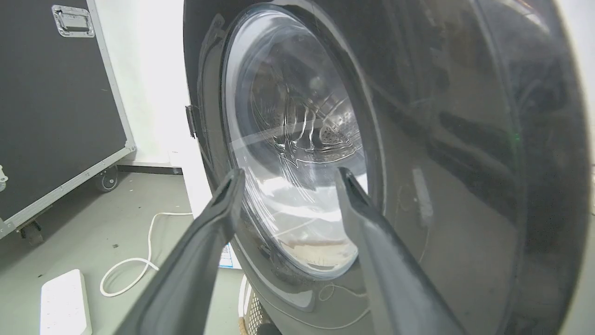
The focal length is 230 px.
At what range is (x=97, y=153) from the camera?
0.945 meters

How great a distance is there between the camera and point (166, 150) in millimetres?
1145

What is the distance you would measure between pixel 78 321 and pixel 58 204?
2.494 ft

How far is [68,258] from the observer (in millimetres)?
716

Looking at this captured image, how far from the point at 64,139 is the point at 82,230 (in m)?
0.351

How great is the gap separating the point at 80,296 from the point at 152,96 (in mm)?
803

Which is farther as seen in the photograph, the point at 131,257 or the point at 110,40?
the point at 110,40

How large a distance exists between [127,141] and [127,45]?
444 millimetres

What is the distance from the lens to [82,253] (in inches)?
29.05

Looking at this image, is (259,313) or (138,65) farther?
(138,65)

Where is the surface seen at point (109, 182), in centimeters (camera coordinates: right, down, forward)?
(-90.4, 9.4, 106.7)

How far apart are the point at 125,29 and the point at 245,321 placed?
115.1 centimetres

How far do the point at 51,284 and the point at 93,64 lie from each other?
80.5cm

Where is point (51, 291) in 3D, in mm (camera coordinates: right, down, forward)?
(-678, 354, 581)

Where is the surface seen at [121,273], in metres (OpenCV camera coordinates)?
(-0.533, 0.338, 0.669)

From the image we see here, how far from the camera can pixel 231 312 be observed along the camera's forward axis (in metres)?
0.564

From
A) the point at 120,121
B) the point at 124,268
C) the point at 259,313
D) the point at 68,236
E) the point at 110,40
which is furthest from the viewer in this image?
the point at 120,121

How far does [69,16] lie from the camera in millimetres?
757

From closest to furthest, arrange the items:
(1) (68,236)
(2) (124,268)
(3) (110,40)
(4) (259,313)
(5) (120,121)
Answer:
(4) (259,313) < (2) (124,268) < (1) (68,236) < (3) (110,40) < (5) (120,121)

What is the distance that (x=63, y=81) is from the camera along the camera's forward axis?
2.531 feet

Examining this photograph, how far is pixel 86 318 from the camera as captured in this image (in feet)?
1.721

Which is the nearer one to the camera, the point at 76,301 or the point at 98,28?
the point at 76,301

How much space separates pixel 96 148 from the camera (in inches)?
36.95
